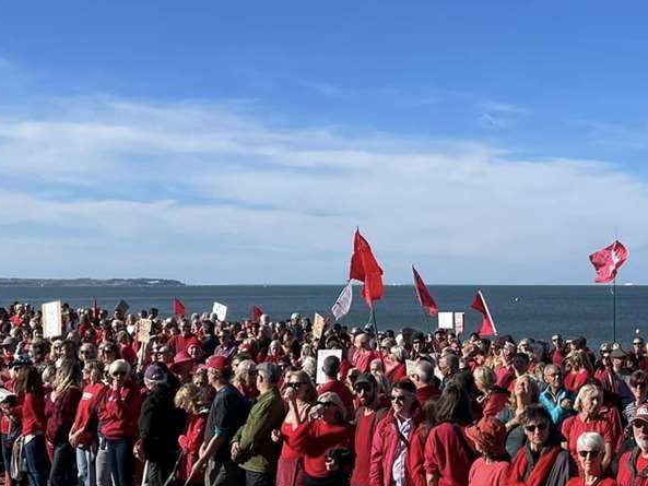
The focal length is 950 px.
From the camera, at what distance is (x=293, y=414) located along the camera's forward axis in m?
9.30

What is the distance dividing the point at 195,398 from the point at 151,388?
49 cm

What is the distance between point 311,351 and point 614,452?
9.32 metres

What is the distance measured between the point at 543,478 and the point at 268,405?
370 cm

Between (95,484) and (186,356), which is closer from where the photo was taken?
(95,484)

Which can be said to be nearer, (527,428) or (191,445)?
(527,428)

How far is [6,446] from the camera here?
1441 cm

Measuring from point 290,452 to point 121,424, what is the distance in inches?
112

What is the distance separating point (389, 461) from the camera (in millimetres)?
8490

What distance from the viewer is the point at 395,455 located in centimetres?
848

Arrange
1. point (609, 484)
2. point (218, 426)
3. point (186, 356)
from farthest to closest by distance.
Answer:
1. point (186, 356)
2. point (218, 426)
3. point (609, 484)

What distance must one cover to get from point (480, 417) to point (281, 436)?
2.05m

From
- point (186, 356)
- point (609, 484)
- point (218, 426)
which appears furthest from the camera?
point (186, 356)

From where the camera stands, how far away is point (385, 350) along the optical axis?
55.2 feet

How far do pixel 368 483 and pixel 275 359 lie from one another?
7.94 meters

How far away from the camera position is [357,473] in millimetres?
8898

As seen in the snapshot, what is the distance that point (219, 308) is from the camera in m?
24.9

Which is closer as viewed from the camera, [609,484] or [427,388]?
[609,484]

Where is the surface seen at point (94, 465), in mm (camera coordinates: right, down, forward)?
(-2797, 2803, 12349)

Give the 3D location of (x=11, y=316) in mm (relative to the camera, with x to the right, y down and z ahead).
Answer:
(-8485, 2112, 28115)

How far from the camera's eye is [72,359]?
42.6ft

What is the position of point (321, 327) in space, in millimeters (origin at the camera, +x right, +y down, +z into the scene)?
(-3, 1876, 21051)

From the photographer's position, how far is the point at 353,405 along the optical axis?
1085 centimetres
